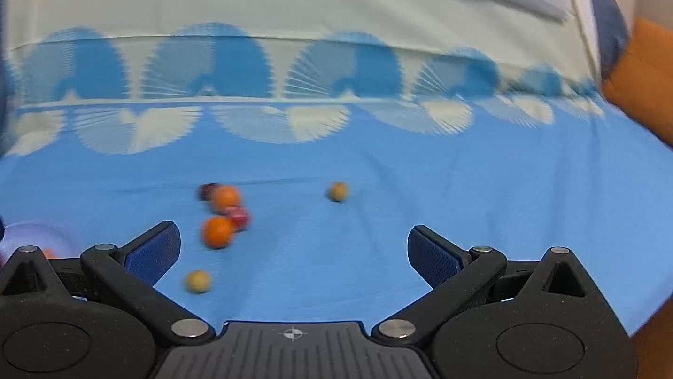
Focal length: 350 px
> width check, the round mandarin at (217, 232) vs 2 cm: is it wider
yep
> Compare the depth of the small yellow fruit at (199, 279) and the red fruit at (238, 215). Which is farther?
red fruit
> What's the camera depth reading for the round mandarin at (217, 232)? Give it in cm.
38.9
